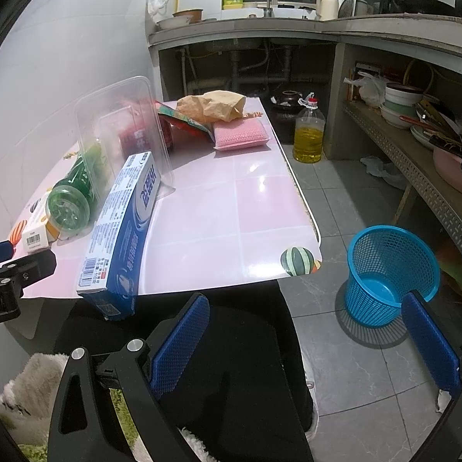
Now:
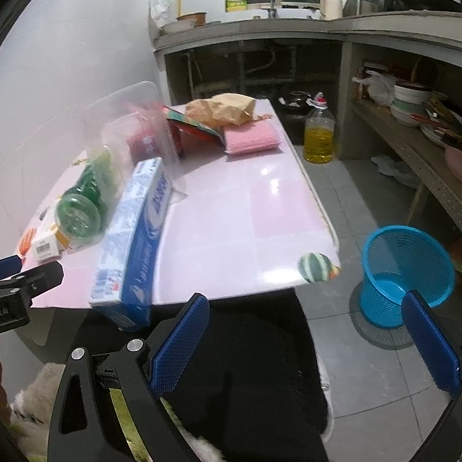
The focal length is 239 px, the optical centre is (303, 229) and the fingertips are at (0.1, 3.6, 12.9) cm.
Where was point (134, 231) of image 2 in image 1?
[122, 222]
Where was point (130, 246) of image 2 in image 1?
[117, 236]
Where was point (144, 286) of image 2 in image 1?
[130, 276]
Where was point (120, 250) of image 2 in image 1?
[108, 240]
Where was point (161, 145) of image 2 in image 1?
[152, 140]
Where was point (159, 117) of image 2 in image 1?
[150, 112]
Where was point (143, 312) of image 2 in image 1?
[128, 302]
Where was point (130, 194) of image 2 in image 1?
[119, 186]
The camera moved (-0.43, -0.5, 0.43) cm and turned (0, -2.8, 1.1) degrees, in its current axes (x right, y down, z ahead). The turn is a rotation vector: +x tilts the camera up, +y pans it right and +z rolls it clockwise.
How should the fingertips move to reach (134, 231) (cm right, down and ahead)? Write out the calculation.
Same point in image 1: (122, 222)
Lens distortion: too large to triangulate
Depth ~ 17.0 cm
Right of the camera ~ -14.8 cm
Down from the camera ~ 0.2 cm
Offset = (right, down, depth) - fingertips = (-14.8, 0.2, 17.0) - (0.1, 3.6, 12.9) = (-14.9, -3.4, 4.1) cm
Between the fingers? no
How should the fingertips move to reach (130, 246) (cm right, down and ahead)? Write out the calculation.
Same point in image 1: (117, 236)
Lens distortion: too large to triangulate
Depth ~ 15.7 cm
Right of the camera ~ -14.2 cm
Down from the camera ~ 1.4 cm
Offset = (right, down, depth) - fingertips = (-14.2, 1.4, 15.7) - (0.1, 3.6, 12.9) = (-14.3, -2.2, 2.8) cm
Between the fingers? no
